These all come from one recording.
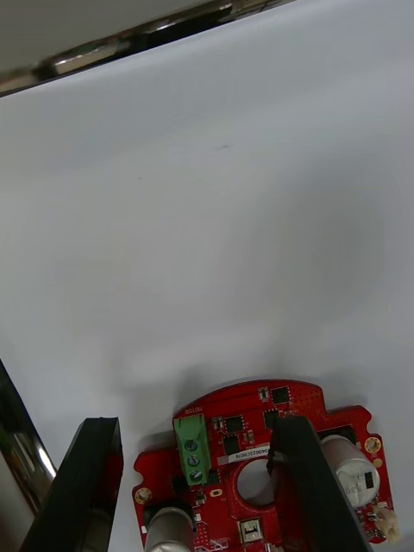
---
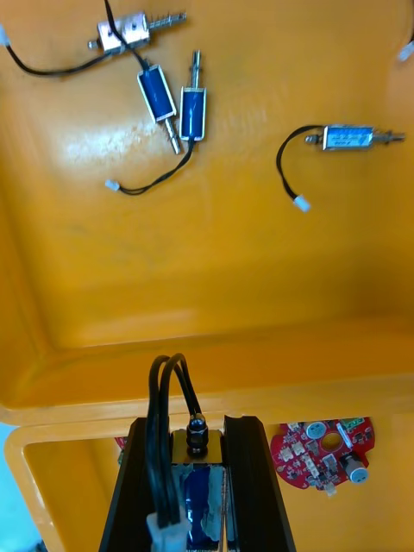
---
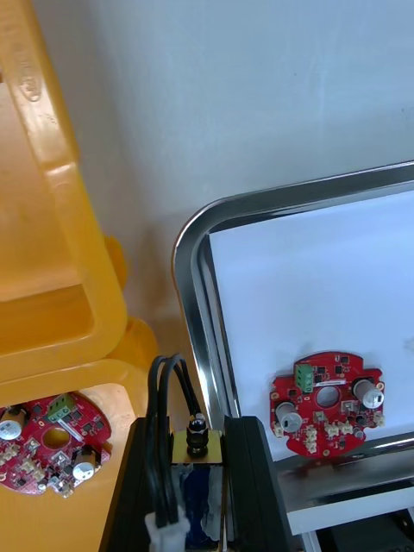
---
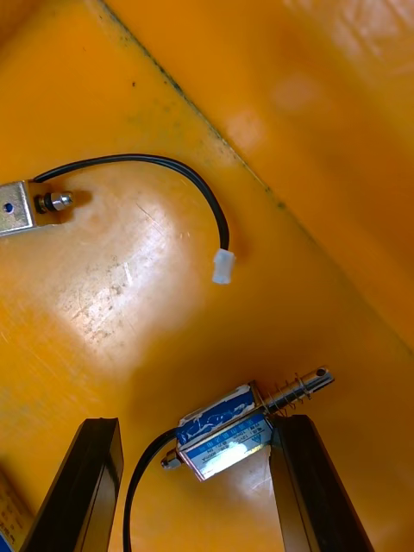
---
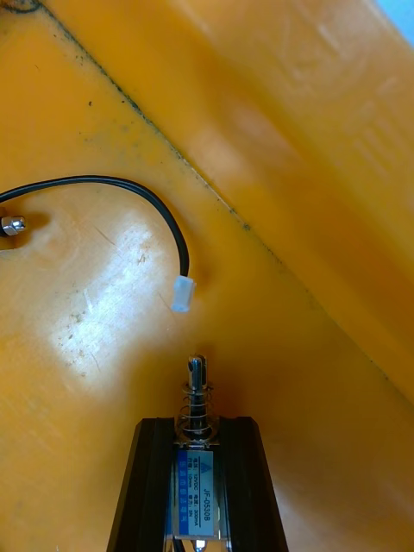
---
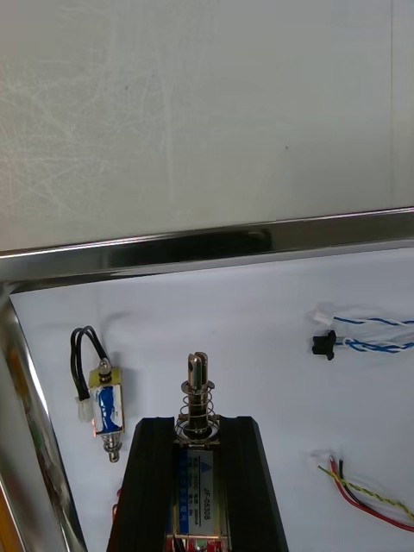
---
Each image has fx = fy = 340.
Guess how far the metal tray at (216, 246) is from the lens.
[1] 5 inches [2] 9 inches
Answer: 1
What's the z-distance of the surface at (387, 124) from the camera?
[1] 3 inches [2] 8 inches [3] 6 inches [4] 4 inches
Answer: 3
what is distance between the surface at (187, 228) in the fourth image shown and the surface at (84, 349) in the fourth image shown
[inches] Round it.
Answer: 2 inches
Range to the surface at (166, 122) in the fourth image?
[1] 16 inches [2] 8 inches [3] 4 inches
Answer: 3
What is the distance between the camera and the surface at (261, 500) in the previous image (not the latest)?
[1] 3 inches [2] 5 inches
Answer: 1
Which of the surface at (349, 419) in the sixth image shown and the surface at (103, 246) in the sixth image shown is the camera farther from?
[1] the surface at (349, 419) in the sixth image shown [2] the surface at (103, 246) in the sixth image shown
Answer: 1
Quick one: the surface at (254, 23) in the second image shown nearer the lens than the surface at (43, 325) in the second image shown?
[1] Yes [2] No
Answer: 1
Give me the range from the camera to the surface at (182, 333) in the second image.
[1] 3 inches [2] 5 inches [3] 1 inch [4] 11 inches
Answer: 4
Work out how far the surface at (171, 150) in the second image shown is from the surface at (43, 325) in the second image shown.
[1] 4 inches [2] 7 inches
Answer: 2
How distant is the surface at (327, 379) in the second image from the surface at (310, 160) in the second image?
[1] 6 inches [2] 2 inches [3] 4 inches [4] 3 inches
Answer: 1
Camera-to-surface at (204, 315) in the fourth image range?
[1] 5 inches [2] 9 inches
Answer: 1
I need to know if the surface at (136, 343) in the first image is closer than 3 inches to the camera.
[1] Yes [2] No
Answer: 2
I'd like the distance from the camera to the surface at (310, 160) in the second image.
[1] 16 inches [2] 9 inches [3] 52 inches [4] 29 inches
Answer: 2
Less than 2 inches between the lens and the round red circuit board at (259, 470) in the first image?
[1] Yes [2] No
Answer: 2
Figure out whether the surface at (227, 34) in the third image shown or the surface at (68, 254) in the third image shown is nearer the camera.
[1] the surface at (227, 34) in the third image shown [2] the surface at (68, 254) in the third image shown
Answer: 1
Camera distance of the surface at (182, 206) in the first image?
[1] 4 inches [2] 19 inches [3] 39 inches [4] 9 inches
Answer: 1
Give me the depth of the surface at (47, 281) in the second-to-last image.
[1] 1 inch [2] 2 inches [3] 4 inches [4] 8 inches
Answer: 3
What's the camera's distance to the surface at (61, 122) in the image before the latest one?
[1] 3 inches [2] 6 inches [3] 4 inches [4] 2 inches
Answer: 3
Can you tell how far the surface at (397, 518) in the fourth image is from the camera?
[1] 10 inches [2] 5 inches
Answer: 2
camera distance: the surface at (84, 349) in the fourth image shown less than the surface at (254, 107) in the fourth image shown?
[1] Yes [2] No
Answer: 2
